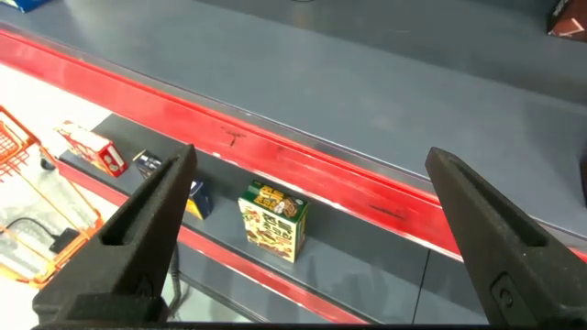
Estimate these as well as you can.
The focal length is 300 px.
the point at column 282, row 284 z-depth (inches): 23.2
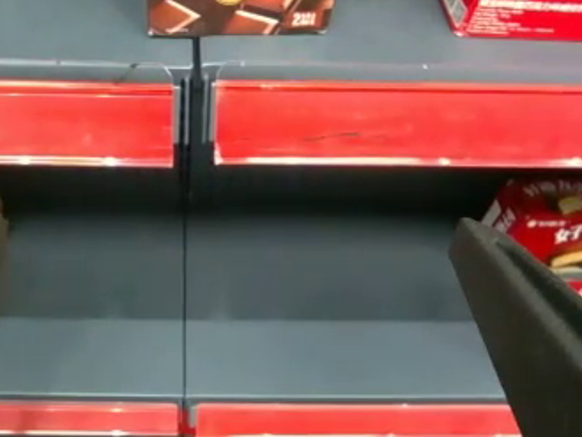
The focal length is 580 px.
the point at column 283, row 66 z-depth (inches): 11.5
